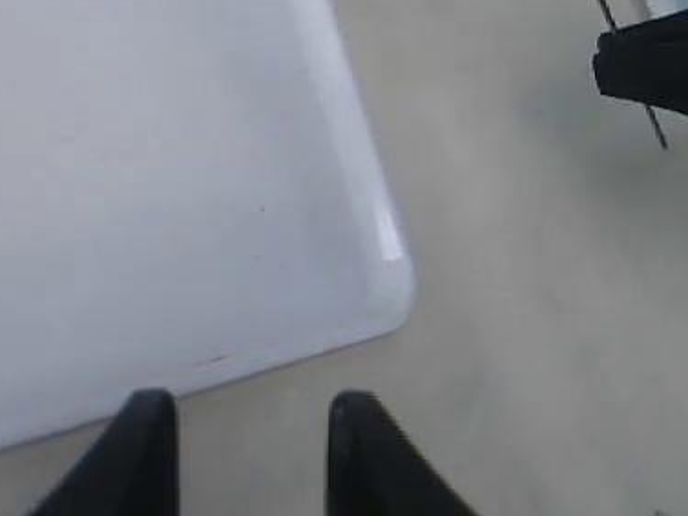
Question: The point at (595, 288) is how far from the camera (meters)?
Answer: Maybe 0.546 m.

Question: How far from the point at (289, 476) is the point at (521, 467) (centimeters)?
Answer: It comes to 14.9 cm.

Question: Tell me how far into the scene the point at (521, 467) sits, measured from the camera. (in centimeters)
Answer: Estimated at 43.6 cm.

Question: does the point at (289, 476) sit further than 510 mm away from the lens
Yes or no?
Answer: no

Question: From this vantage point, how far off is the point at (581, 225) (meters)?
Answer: Maybe 0.557 m.

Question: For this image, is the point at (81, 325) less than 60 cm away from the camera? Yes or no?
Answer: yes

